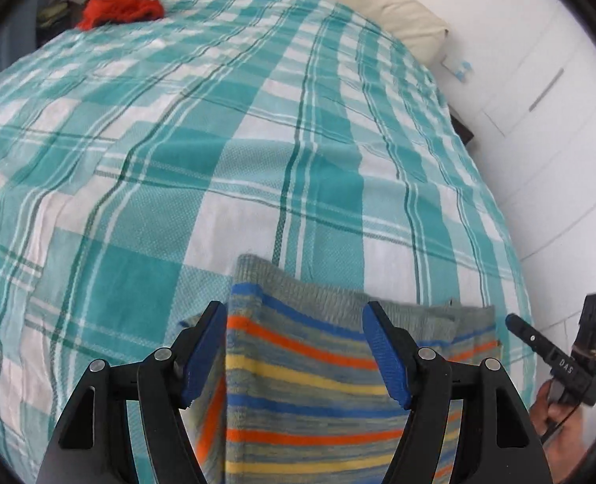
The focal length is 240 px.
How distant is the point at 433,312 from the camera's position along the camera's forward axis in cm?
25.3

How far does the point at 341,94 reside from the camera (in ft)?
1.644

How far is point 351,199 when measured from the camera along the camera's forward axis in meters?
0.281

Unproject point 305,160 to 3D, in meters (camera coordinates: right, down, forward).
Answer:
(0.009, -0.097, 0.279)

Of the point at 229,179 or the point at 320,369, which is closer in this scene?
the point at 320,369

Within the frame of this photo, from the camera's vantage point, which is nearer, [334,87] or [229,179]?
[229,179]

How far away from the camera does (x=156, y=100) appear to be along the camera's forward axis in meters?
0.259

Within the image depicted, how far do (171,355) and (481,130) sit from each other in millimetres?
2052

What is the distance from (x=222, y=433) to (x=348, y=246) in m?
0.210

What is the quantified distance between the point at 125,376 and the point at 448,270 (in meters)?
0.364

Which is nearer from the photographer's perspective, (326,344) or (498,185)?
(326,344)

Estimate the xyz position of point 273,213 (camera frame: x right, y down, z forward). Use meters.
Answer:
(-0.023, -0.028, 0.236)

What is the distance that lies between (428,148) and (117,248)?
2.130 feet

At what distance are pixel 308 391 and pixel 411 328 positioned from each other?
13.4 centimetres

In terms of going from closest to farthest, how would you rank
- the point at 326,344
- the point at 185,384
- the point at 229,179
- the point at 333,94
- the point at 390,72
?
1. the point at 185,384
2. the point at 326,344
3. the point at 229,179
4. the point at 333,94
5. the point at 390,72

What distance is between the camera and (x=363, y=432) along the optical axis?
0.163 m

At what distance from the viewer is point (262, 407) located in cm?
14.6

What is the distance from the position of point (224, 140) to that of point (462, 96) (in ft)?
6.235

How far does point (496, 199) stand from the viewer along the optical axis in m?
1.119

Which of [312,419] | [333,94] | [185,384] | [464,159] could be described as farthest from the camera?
[464,159]

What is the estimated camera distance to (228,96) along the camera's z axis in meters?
0.317

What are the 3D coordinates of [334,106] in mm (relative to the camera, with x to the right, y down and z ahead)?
(75, -271, 431)

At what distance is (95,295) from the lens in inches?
5.46
